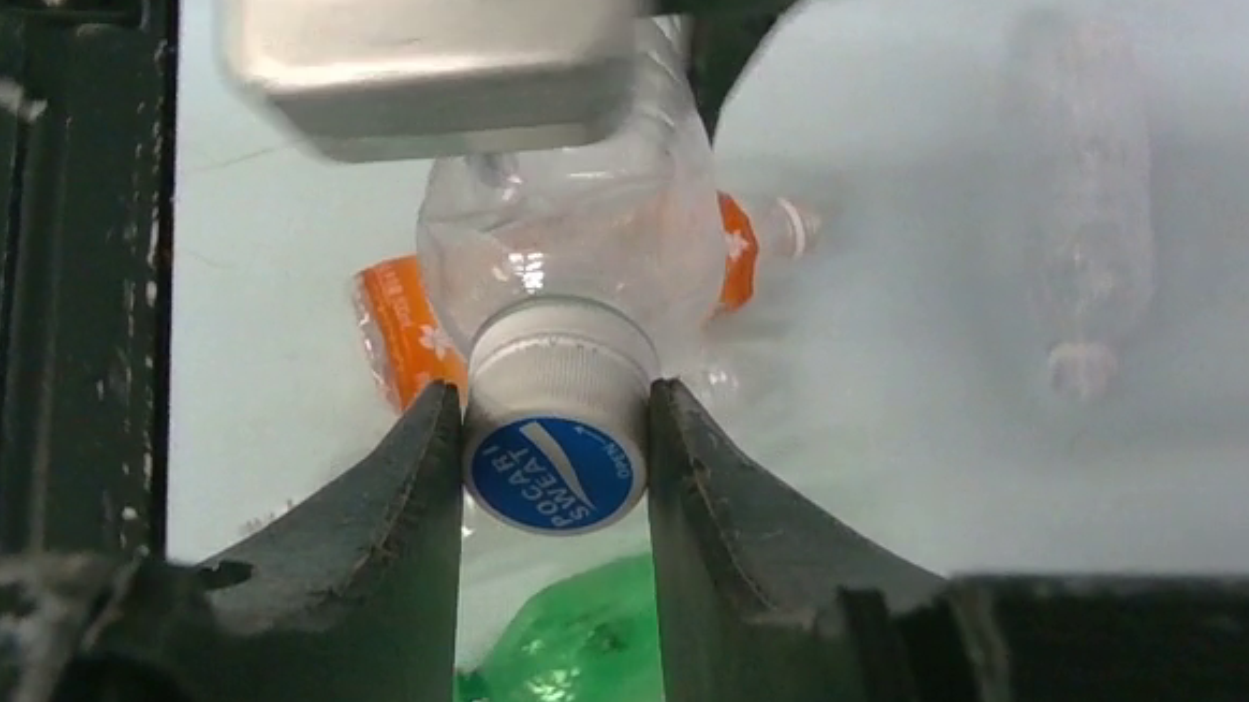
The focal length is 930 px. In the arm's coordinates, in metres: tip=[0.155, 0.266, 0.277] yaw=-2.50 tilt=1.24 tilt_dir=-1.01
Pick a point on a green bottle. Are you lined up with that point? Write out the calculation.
Green bottle: at (569, 673)
Where the gripper would land if lowered vertically: (557, 397)
Offset right in the image ~ 0.056 m
Offset up in the image ~ -0.053 m
Image right, in the arm's axes = (cos(yaw), sin(yaw)) = (cos(-2.50), sin(-2.50)) = (-0.801, -0.598)
Image up, in the arm's axes = (-sin(yaw), cos(yaw)) = (0.598, -0.801)
Move = offset right * image right + offset up * image up = 0.056 * (-0.801, -0.598) + (-0.053) * (0.598, -0.801) = (-0.077, 0.009) m
Goal = tip + move = (0.155, 0.266) + (-0.077, 0.009) = (0.078, 0.275) m
Length of the move = sqrt((-0.077)**2 + 0.009**2) = 0.078 m
Lined up (within 0.02 m)? 0.078 >= 0.02, so no
